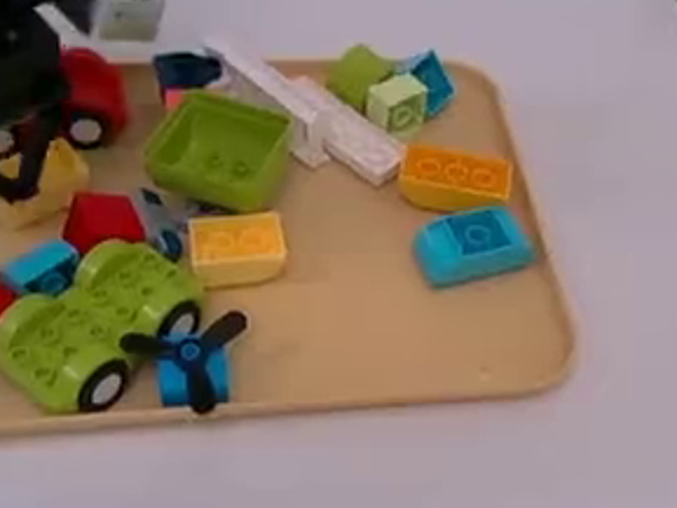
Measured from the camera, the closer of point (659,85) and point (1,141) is point (1,141).
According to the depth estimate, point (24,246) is 51.4 cm from the camera.
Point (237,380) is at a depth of 46.1 cm.
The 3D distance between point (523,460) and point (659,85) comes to 33.8 cm.
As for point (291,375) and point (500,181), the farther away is point (500,181).
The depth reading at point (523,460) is 43.8 cm.
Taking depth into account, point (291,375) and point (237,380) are 2.7 cm apart.
